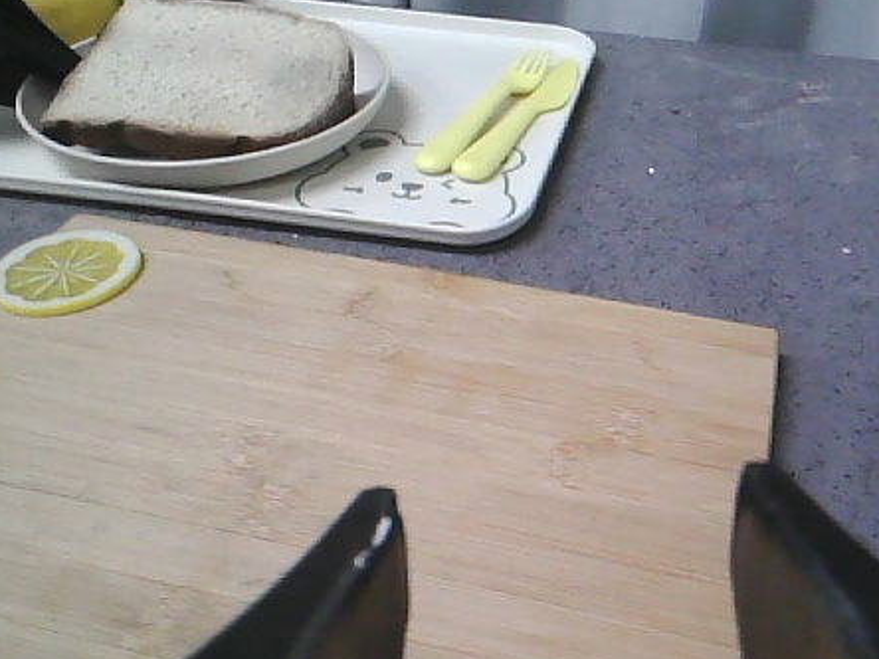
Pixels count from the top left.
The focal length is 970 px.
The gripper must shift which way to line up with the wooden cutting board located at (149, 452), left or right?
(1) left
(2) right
1
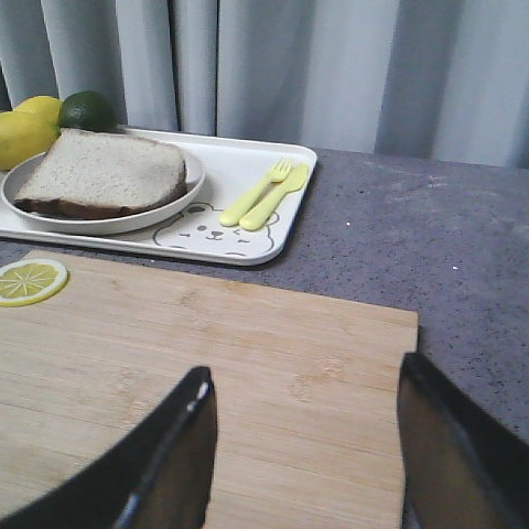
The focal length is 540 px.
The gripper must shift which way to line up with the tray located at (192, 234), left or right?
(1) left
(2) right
1
